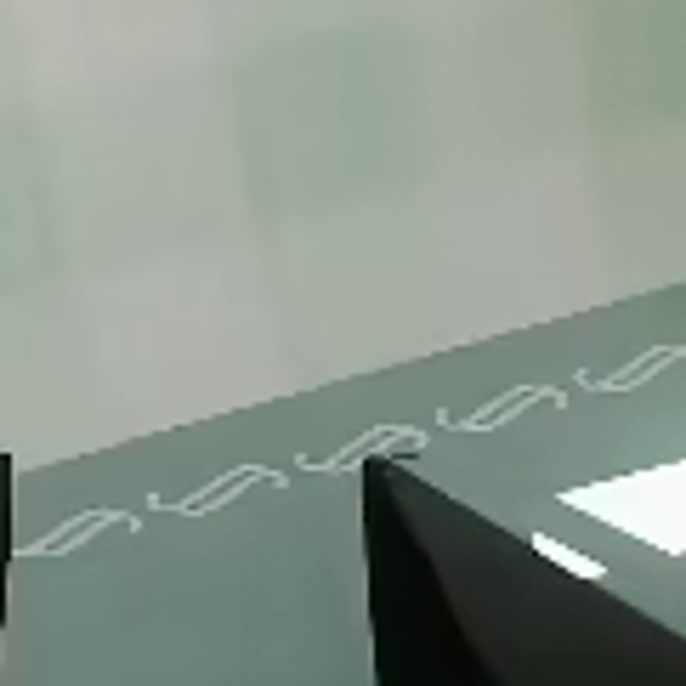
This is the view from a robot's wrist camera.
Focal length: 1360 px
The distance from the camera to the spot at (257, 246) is 0.292 m.
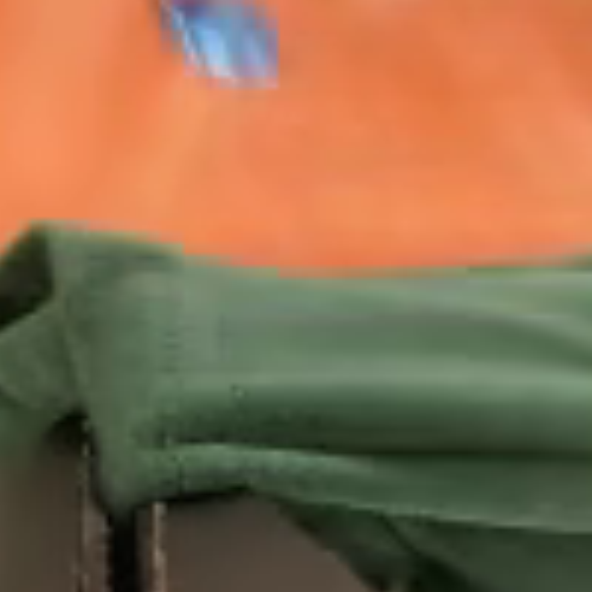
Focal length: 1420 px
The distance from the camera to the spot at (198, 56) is 2.500 m.
